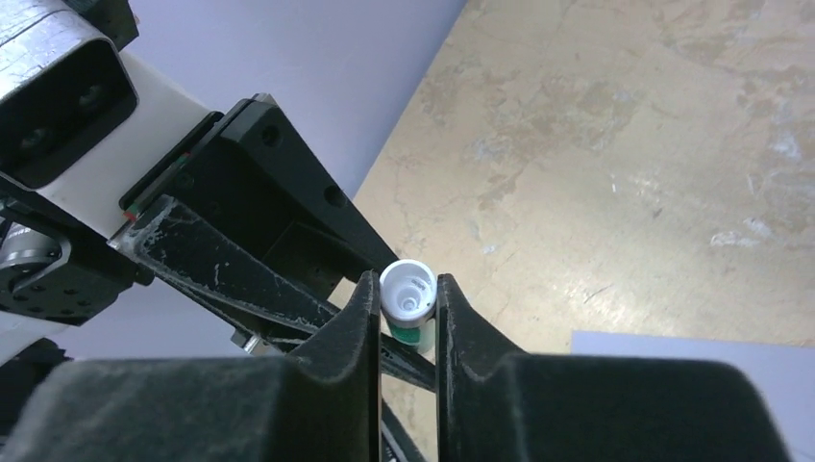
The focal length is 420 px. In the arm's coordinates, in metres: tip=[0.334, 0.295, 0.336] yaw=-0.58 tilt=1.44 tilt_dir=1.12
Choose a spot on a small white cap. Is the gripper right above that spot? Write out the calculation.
Small white cap: pixel (408, 284)
Where the gripper would land: (423, 316)
Offset right in the picture ≈ 0.004 m
Offset up in the picture ≈ 0.007 m
Picture right, in the arm's axes = (cos(yaw), sin(yaw)) = (cos(-0.58), sin(-0.58)) = (0.836, -0.548)
Picture up, in the arm's axes = (-sin(yaw), cos(yaw)) = (0.548, 0.836)
Move = offset right × picture right + offset up × picture up = 0.004 × (0.836, -0.548) + 0.007 × (0.548, 0.836) = (0.007, 0.004) m
New position = tip + move = (0.334, 0.295) + (0.007, 0.004) = (0.341, 0.299) m
Distance to move = √(0.007² + 0.004²) = 0.008 m
Lined up (within 0.02 m)? 0.008 < 0.02, so yes
